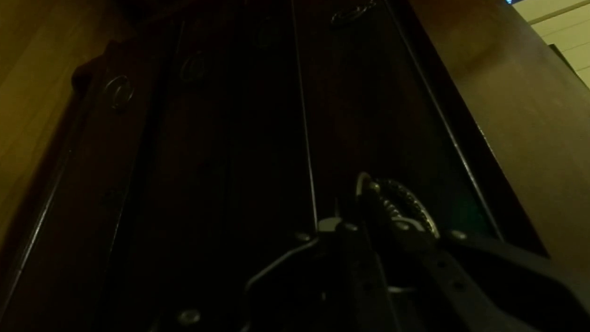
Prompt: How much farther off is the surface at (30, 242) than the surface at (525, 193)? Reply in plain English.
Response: The front-to-back separation from the surface at (525, 193) back to the surface at (30, 242) is 0.278 m.

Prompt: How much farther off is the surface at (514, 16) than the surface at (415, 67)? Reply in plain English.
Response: The front-to-back separation from the surface at (415, 67) back to the surface at (514, 16) is 0.249 m.

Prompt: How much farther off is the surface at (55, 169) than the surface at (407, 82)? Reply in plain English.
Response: The front-to-back separation from the surface at (407, 82) back to the surface at (55, 169) is 0.255 m.

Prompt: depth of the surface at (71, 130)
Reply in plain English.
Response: The z-distance from the camera to the surface at (71, 130) is 0.743 m.

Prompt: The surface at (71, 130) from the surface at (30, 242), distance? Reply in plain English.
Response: As the crow flies, the surface at (71, 130) to the surface at (30, 242) is 0.263 m.

